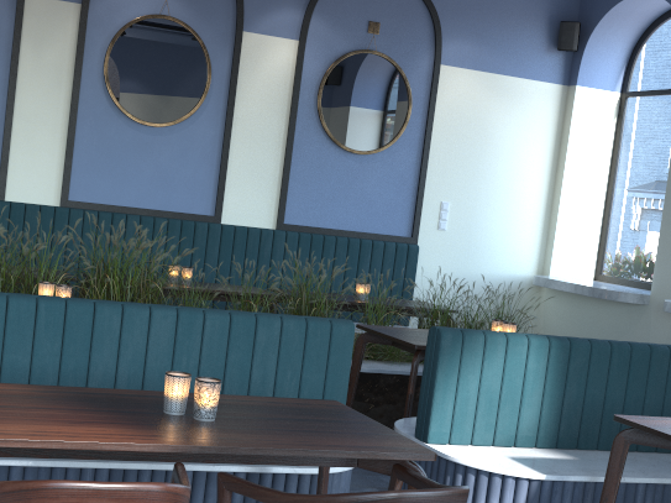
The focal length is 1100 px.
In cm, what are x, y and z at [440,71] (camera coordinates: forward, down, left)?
(943, -152, -88)

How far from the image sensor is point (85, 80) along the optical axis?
8178 millimetres

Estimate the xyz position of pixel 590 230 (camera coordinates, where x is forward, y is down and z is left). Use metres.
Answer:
(10.09, -0.18, -2.25)

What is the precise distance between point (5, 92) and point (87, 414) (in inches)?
215

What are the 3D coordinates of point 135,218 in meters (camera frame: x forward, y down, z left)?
(8.36, -0.26, 1.54)

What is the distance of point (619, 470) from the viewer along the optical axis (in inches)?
167

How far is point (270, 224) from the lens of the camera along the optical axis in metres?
8.91

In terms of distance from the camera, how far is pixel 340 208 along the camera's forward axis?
30.0 feet

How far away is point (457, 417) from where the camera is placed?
4.78 metres

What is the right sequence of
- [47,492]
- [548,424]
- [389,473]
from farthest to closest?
[548,424], [389,473], [47,492]

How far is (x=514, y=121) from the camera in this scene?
9776 millimetres

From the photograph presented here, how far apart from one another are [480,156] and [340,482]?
586 cm

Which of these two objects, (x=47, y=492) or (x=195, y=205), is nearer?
(x=47, y=492)

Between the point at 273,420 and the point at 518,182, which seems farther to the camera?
the point at 518,182

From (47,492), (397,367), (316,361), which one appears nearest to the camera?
(47,492)

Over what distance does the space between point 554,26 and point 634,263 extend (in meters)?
2.17

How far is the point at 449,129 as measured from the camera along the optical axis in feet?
31.2

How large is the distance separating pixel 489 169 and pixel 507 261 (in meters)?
0.83

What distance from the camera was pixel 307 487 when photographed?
405 centimetres

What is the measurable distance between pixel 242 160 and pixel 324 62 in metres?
1.05

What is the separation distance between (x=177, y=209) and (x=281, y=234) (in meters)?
0.88

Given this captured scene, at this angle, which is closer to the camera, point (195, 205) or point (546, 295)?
point (195, 205)

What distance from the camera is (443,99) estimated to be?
9.46 metres
